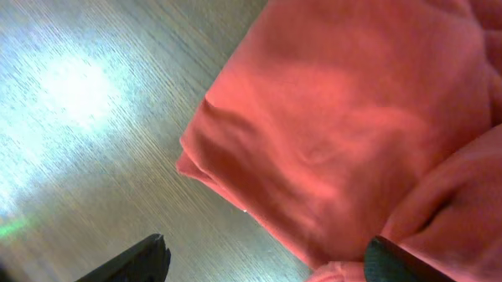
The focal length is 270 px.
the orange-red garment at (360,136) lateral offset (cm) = right by 6
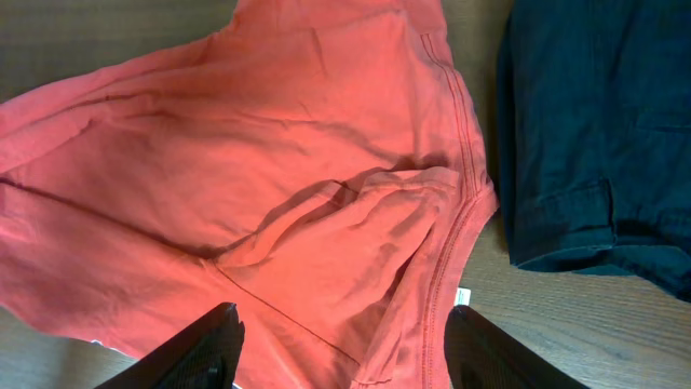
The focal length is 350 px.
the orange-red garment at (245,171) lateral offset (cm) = left by 9
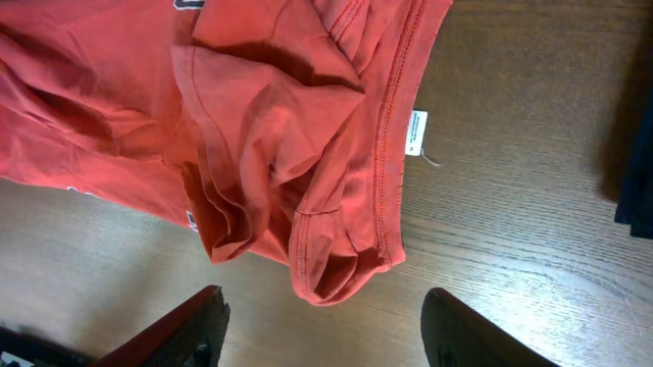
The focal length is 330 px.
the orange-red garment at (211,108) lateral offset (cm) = left by 8
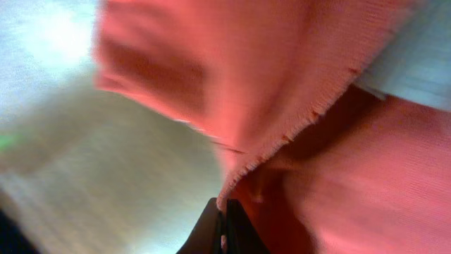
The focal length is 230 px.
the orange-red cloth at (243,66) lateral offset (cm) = right by 1
